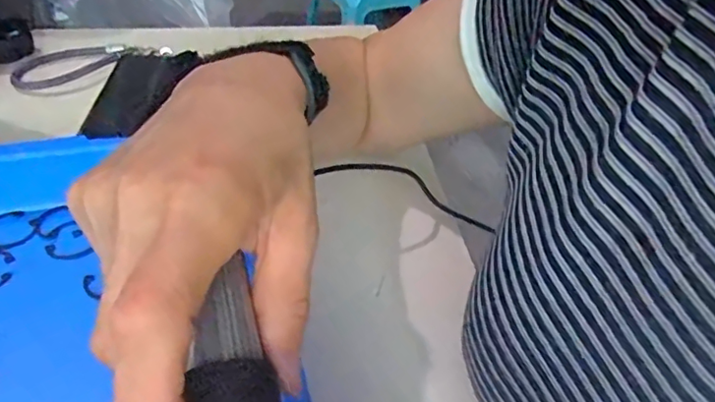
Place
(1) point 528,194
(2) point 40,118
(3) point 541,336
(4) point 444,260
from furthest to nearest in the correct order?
(2) point 40,118
(4) point 444,260
(1) point 528,194
(3) point 541,336

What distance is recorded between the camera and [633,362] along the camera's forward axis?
0.18m

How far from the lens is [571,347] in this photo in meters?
0.21

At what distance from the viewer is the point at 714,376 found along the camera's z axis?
0.16 m

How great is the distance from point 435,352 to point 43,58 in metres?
0.46

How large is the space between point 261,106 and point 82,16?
50.4 cm

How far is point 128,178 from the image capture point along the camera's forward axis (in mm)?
170

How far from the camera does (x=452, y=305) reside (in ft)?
1.13

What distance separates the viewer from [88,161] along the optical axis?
1.208 feet

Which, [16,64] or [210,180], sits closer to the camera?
[210,180]

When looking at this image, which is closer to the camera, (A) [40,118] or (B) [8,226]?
(B) [8,226]

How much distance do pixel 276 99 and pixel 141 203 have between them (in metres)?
0.07

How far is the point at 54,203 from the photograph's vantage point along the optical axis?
0.37 meters

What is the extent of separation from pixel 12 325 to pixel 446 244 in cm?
26.7

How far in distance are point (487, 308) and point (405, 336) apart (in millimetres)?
83

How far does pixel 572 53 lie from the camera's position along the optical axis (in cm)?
24.4

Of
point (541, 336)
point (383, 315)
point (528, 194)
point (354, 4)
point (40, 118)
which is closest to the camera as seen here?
point (541, 336)

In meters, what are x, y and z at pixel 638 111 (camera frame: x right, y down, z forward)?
(0.096, -0.030, 0.202)

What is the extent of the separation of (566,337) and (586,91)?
9.8 centimetres

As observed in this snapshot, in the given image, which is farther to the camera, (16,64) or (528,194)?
(16,64)

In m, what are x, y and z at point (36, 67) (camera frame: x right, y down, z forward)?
(-0.299, -0.124, 0.518)

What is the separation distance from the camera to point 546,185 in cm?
24.6

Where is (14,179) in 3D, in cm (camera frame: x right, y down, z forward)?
(-22.3, -1.4, 35.8)
